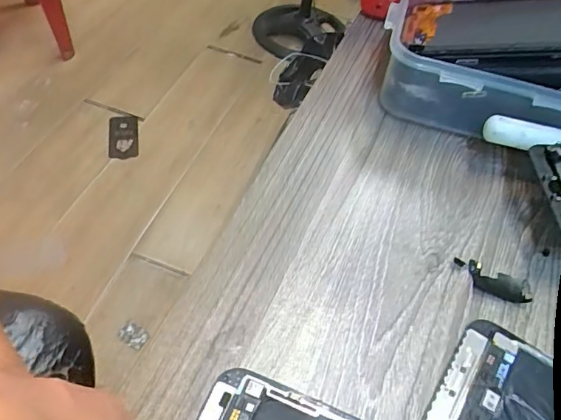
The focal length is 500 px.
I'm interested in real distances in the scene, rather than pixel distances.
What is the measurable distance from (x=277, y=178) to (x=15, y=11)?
169.1 centimetres

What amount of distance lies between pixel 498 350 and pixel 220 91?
125.2 cm

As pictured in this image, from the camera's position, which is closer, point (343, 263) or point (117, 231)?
point (343, 263)

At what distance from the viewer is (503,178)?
11.70 inches

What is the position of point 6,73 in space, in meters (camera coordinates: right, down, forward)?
(-0.749, -0.374, 1.362)

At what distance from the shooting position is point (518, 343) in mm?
229

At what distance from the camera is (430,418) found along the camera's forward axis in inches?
8.05

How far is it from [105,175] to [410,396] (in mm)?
1119

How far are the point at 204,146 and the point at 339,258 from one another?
3.502ft

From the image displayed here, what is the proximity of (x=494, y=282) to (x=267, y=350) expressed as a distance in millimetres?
120

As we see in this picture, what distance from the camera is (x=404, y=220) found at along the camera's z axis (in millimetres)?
270

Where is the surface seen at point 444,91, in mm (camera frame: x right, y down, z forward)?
(96, -70, 293)

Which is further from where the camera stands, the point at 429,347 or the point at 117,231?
the point at 117,231

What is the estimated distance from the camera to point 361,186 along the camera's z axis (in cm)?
28.1

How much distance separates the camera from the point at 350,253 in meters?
0.254

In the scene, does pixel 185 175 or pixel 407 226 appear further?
pixel 185 175

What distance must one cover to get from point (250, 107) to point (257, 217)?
3.663 ft

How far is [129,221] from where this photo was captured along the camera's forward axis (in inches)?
46.80

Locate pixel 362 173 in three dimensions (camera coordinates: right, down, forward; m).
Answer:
(0.047, -0.021, 0.288)

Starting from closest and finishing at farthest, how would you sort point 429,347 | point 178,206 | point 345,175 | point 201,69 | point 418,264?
1. point 429,347
2. point 418,264
3. point 345,175
4. point 178,206
5. point 201,69

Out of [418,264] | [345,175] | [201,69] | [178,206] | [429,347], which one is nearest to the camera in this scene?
[429,347]

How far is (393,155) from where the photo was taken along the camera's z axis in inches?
11.82

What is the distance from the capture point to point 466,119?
304 millimetres
